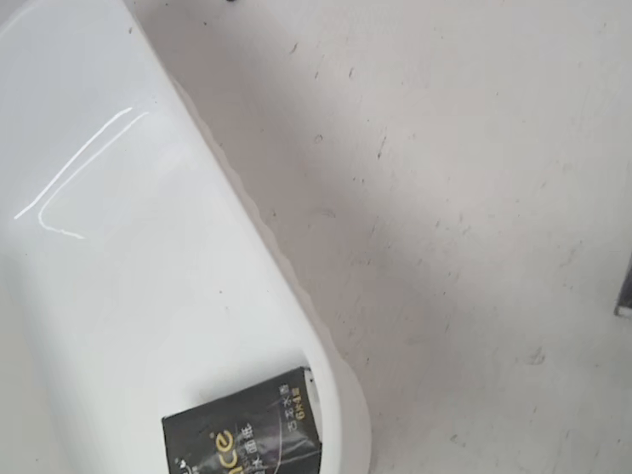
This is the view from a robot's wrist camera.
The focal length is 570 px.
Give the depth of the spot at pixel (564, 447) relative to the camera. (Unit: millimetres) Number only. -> 179
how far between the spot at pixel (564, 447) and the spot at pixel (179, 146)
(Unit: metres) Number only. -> 0.190
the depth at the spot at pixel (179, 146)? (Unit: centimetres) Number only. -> 26.2
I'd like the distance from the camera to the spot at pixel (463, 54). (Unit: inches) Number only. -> 8.9
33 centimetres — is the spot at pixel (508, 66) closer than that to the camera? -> yep
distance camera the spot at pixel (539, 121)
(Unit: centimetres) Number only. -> 21.0
